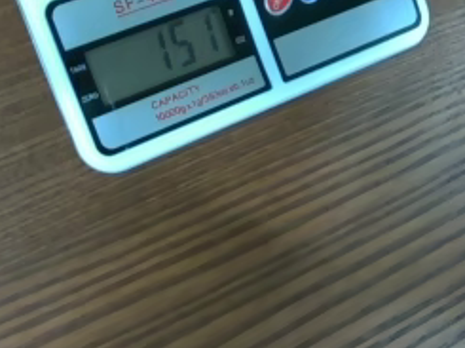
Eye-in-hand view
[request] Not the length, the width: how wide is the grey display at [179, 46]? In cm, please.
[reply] 2
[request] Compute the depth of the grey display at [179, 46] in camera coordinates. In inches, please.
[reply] 9
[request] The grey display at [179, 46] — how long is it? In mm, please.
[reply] 50
